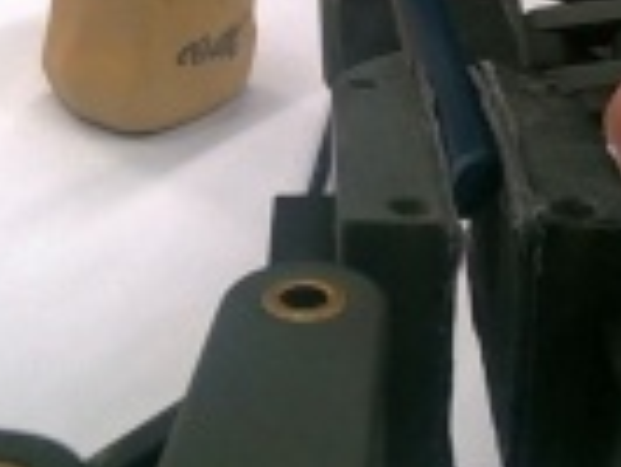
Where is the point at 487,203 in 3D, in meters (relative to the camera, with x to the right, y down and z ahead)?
(0.017, -0.003, 0.097)

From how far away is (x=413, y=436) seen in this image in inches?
3.37

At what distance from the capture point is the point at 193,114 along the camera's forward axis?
0.389 m

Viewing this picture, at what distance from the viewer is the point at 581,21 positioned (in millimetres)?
196

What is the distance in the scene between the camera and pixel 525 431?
8.6 centimetres

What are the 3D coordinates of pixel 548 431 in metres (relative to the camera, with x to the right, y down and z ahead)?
(0.020, 0.016, 0.085)

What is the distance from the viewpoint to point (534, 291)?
0.080 meters

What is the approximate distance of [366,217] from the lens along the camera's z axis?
81 mm

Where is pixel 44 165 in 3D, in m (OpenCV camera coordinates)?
(-0.094, -0.025, 0.362)

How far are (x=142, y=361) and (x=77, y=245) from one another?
5.8 centimetres

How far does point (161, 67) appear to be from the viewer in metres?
0.367

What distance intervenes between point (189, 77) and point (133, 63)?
2.2 cm

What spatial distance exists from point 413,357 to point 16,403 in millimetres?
210

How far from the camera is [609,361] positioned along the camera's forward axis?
8.1cm

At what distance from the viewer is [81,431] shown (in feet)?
0.880
